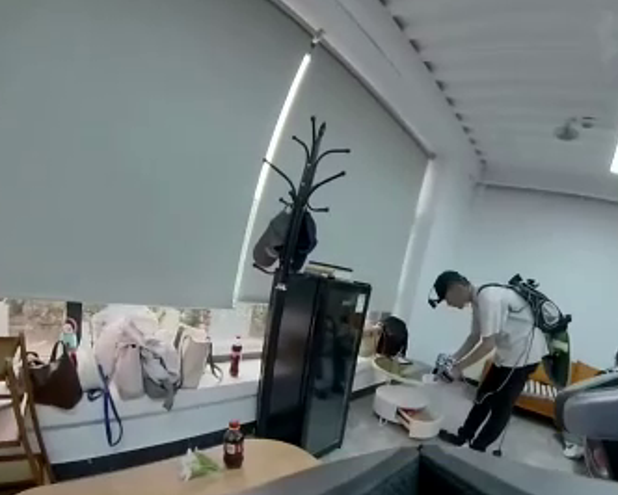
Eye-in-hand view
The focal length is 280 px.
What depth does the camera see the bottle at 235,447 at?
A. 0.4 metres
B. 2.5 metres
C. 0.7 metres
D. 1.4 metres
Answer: C
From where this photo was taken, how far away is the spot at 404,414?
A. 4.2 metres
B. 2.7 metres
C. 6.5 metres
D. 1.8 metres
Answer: D
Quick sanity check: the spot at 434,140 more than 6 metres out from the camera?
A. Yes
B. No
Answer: B
